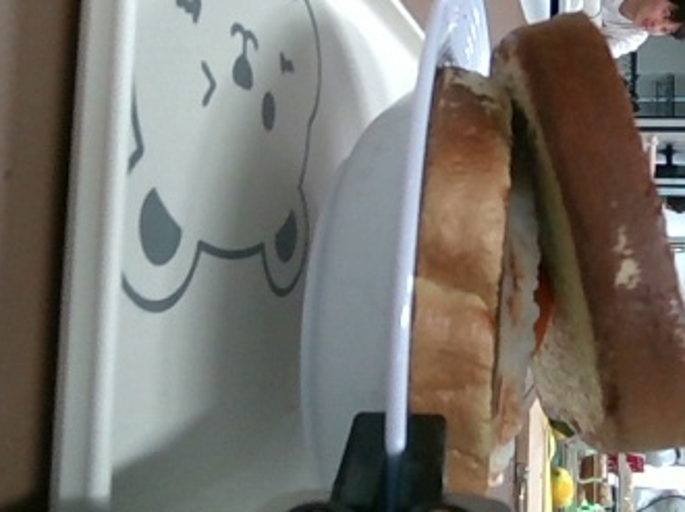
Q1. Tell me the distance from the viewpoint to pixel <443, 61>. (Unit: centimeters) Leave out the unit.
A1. 20.4

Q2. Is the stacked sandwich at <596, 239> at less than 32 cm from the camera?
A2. yep

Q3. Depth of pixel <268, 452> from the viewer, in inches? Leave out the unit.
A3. 9.4

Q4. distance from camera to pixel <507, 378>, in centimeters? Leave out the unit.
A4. 17.9

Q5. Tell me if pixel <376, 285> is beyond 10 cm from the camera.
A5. yep

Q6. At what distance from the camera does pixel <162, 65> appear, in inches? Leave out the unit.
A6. 6.9

